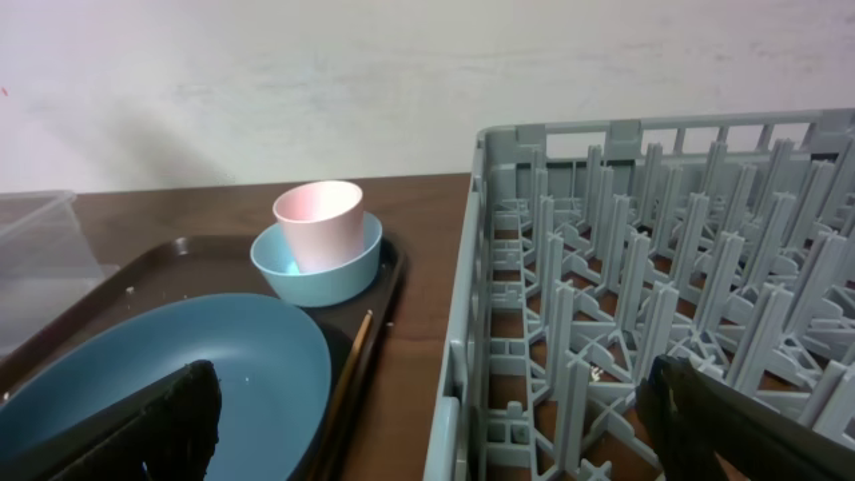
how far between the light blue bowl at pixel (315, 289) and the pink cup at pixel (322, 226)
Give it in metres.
I get 0.056 m.
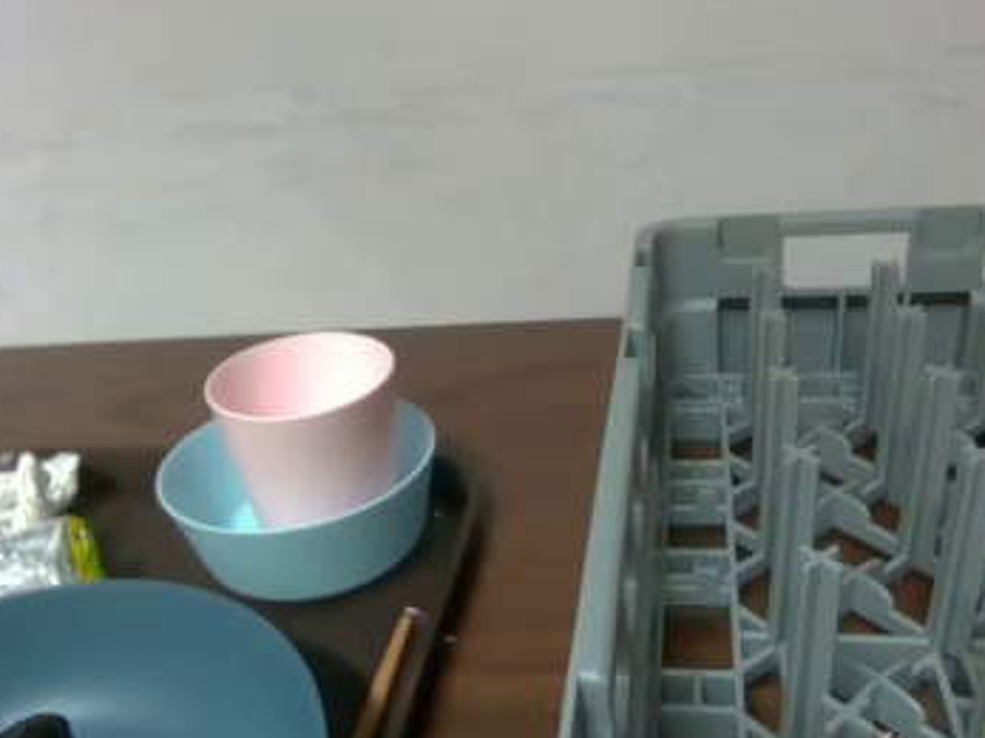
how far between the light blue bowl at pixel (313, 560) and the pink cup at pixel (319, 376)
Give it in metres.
I get 0.081 m.
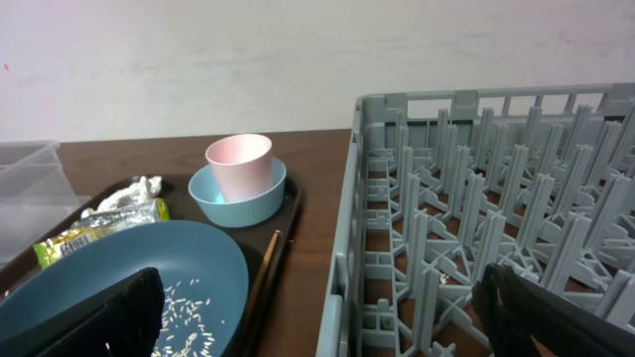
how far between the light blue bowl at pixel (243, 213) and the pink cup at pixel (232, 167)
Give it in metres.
I get 0.056 m.
